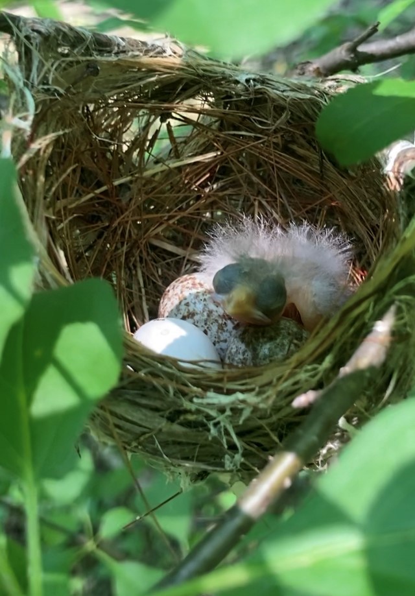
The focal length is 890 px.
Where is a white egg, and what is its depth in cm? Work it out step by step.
Position in the image: (179, 342)
Opposite edges: (140, 327), (220, 359)
Apparent size = √((220 − 140)² + (359 − 327)²) = 86 px
Actual size ≈ 1.8 cm
Depth = focal length × actual size / apparent size = 890 × 1.8 / 86 = 18.6 cm
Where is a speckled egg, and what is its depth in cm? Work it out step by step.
Position in the image: (198, 309)
Opposite edges: (170, 283), (229, 338)
Apparent size = √((229 − 170)² + (338 − 283)²) = 81 px
Actual size ≈ 1.9 cm
Depth = focal length × actual size / apparent size = 890 × 1.9 / 81 = 20.9 cm
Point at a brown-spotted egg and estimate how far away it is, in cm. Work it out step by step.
Position in the image: (264, 344)
Opposite edges: (225, 355), (307, 331)
Apparent size = √((307 − 225)² + (355 − 331)²) = 85 px
Actual size ≈ 1.9 cm
Depth = focal length × actual size / apparent size = 890 × 1.9 / 85 = 19.9 cm
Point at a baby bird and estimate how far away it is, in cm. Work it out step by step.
Position in the image: (277, 272)
Opposite edges: (201, 264), (347, 278)
Apparent size = √((347 − 201)² + (278 − 264)²) = 147 px
Actual size ≈ 3.5 cm
Depth = focal length × actual size / apparent size = 890 × 3.5 / 147 = 21.2 cm
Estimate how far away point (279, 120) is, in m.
0.208
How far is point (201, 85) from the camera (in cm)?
20.5
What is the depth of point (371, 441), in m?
0.114
